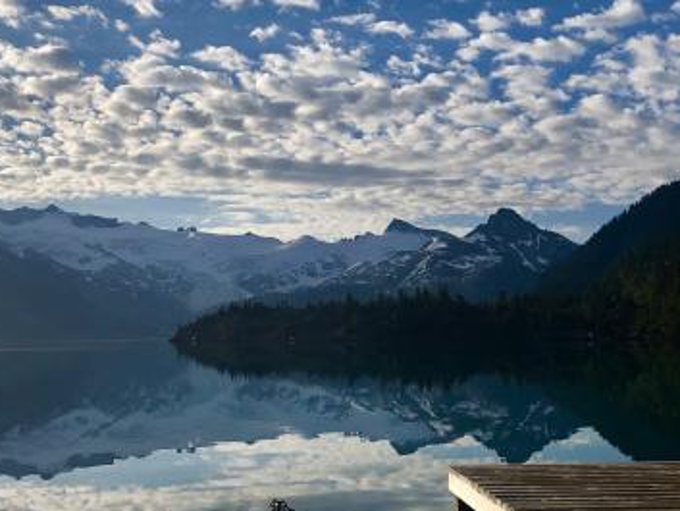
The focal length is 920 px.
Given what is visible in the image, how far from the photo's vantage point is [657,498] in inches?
666

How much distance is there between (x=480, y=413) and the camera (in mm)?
75890

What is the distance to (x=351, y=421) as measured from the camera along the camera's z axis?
238ft

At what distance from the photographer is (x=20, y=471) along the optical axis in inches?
1872

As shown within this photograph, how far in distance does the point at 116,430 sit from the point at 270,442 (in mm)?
16055

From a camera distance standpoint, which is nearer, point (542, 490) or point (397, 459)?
point (542, 490)

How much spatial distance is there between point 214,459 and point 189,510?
591 inches

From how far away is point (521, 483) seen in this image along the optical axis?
2009 centimetres

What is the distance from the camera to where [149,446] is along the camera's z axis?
5829 cm

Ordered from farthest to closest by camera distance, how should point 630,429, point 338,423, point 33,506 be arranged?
point 338,423
point 630,429
point 33,506

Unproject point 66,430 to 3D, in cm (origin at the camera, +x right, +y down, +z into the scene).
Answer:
(-2053, 1317, 6881)

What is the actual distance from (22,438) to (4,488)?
22.5 meters

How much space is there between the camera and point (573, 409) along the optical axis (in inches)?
2919

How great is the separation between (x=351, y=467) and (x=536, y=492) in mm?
28075

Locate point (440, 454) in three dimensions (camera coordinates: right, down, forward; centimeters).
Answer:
(530, 1059, 5004)

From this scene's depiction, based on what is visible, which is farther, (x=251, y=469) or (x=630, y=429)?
(x=630, y=429)

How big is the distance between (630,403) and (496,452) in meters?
30.8

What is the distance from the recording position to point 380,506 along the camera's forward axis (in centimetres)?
3501

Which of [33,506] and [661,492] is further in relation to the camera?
[33,506]

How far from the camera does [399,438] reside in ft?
193

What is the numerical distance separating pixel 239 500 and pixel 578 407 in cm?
4481

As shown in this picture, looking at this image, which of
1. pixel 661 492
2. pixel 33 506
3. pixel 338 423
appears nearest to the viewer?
pixel 661 492

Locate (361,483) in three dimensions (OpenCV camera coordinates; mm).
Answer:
(891, 9930, 40834)
